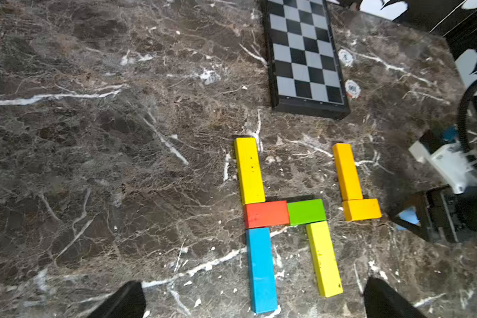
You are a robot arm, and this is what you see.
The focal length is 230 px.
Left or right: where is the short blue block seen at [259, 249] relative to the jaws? Looks like right.
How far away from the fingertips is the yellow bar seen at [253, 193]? About 21.9 centimeters straight-line.
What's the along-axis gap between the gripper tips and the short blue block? Roughly 15.0 centimeters ahead of the tips.
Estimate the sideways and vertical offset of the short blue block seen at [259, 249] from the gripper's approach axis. You'd move 1.1 centimeters right and 14.0 centimeters down.
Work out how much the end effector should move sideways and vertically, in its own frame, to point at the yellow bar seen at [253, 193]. You'd move 0.3 centimeters right and 9.3 centimeters down.
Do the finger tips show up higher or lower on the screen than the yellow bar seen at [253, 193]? In the picture, the finger tips appear lower than the yellow bar seen at [253, 193].
